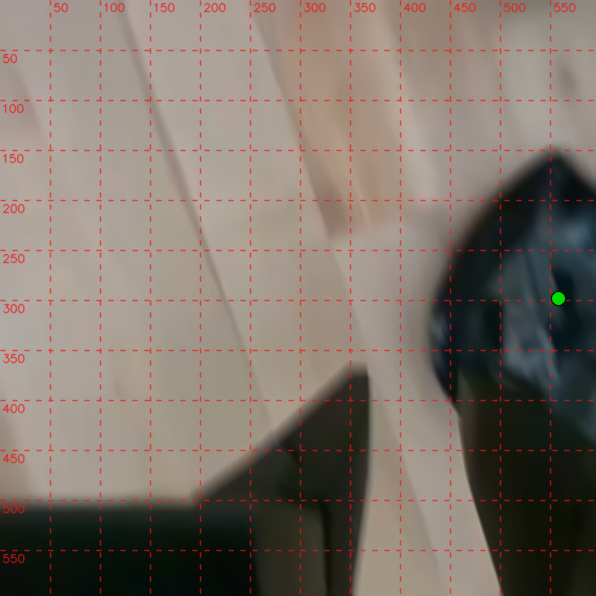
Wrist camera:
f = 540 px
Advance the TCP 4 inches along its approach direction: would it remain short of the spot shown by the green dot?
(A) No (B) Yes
(A) No
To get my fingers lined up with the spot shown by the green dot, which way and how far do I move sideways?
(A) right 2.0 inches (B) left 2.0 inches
(A) right 2.0 inches
